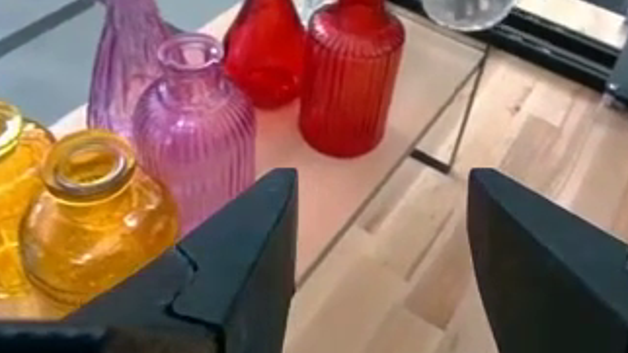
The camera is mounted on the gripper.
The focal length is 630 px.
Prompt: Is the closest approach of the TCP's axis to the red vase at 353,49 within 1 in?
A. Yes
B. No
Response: B. No

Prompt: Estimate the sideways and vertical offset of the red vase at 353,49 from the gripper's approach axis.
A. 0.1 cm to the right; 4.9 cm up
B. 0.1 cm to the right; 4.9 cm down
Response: B. 0.1 cm to the right; 4.9 cm down

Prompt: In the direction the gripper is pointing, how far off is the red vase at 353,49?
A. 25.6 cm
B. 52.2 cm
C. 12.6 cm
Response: A. 25.6 cm

